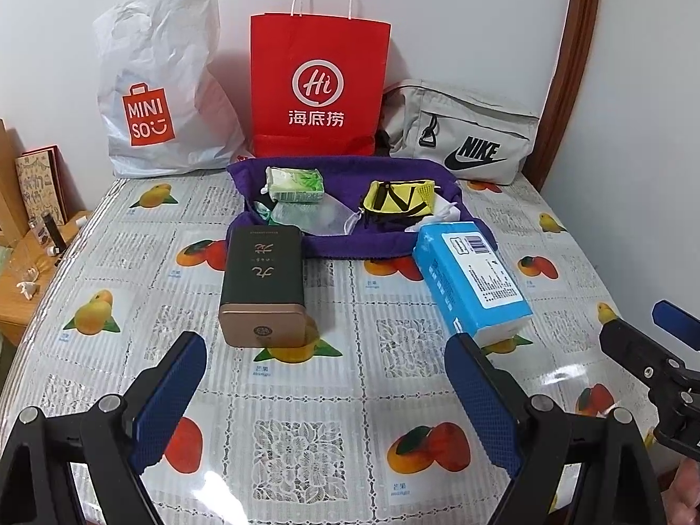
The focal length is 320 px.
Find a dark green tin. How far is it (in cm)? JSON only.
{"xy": [263, 286], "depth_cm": 29.4}
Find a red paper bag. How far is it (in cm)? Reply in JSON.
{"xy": [317, 84], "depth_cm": 49.1}
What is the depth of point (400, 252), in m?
0.41
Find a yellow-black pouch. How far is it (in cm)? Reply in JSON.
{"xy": [399, 198], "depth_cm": 45.1}
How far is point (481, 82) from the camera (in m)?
0.61
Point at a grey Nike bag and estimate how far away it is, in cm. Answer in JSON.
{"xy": [462, 131], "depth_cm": 54.2}
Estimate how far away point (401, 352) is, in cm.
32.5
